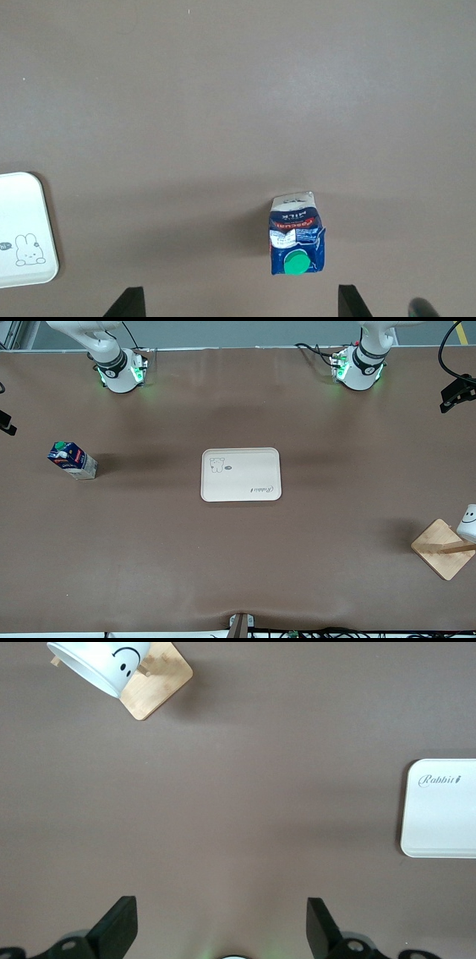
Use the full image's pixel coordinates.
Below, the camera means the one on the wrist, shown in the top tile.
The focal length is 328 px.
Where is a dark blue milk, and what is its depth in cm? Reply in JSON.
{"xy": [296, 246], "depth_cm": 41.1}
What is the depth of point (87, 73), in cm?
58.2
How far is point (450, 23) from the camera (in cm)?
54.7
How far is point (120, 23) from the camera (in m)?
0.566
